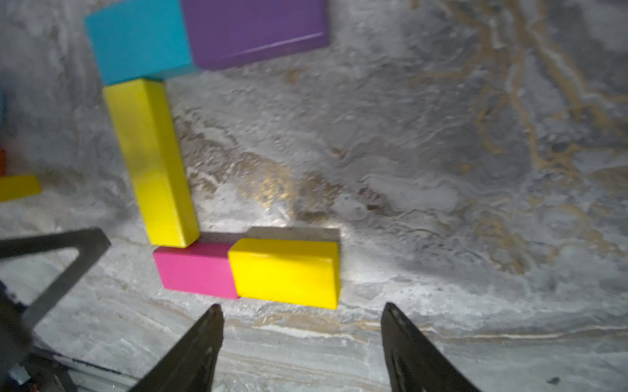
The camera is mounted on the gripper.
The depth of the short yellow block at (285, 271) is 0.118 m.
The short yellow block at (285, 271) and the spot at pixel (228, 242) sit about 0.049 m from each other.
As far as I can tell, the spot at pixel (47, 379) is 0.286 m from the camera.
